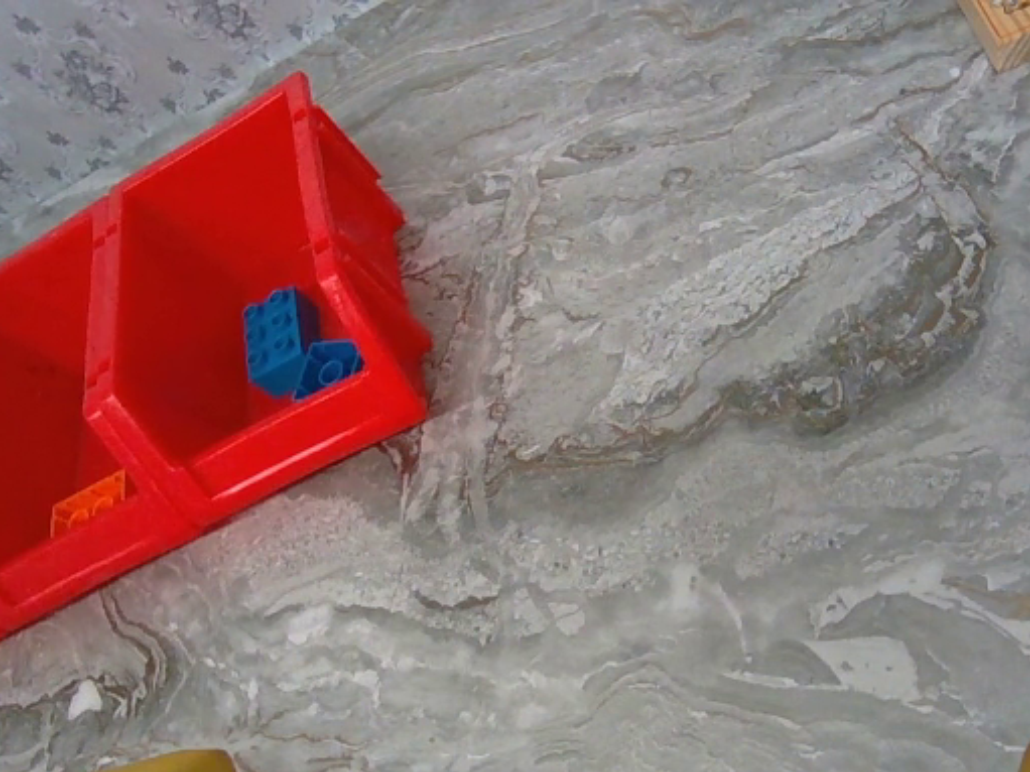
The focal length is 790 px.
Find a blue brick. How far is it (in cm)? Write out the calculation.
Location: (281, 327)
Opposite edges: (281, 289), (281, 396)
Size in the image = 396 − 289 = 107 px
Actual size ≈ 5.4 cm
Distance from the camera = focal length × actual size / size in the image = 790 × 5.4 / 107 = 39.9 cm
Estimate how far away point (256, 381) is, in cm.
38.4
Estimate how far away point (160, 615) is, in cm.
37.9
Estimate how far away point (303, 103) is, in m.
0.356
